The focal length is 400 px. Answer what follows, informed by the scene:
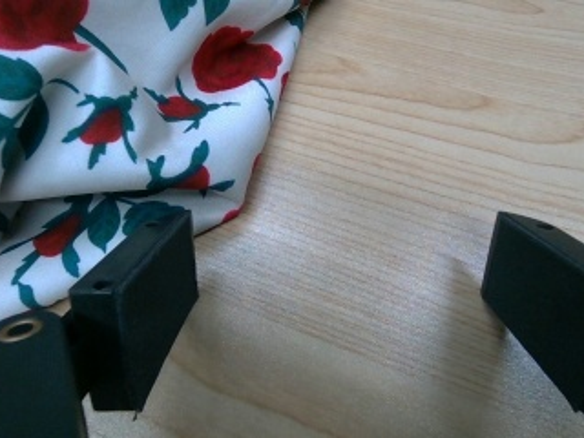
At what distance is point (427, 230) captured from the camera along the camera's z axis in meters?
0.112

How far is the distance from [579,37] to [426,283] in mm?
119

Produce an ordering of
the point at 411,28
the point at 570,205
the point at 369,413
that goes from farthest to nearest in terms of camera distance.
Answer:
1. the point at 411,28
2. the point at 570,205
3. the point at 369,413

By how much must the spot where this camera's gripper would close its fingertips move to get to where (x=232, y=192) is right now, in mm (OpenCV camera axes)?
(-28, -14, 1)

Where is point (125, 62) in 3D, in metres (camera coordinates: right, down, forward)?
(-0.046, -0.043, 0.109)

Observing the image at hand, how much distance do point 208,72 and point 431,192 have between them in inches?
3.13

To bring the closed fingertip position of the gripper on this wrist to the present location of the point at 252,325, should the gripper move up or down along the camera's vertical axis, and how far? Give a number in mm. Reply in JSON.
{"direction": "down", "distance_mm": 21}

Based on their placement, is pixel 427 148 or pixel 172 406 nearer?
pixel 172 406

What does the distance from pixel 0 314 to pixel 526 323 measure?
0.120 meters

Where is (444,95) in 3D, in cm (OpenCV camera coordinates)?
(5.2, -4.2, 13.4)

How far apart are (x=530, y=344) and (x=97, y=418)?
0.295 feet

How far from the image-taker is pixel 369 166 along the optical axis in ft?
0.403

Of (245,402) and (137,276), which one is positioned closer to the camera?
(137,276)

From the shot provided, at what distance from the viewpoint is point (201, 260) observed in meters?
0.112

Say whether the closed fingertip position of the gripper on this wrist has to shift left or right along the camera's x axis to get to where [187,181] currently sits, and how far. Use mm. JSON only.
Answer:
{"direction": "left", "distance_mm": 40}

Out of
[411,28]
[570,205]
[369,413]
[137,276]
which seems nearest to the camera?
[137,276]

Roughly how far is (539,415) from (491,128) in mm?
84

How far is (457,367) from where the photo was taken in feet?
0.314

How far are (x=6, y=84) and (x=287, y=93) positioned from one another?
0.264 feet

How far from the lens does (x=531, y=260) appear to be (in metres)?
0.075

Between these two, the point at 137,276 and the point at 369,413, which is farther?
the point at 369,413

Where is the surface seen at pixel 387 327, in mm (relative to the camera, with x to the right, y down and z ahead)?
(24, 28, 101)

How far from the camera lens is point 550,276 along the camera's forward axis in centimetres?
7.0

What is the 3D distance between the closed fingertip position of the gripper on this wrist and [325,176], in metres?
0.022

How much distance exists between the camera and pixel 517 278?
79mm

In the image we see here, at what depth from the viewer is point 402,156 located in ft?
0.407

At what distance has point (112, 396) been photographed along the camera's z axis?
2.49 inches
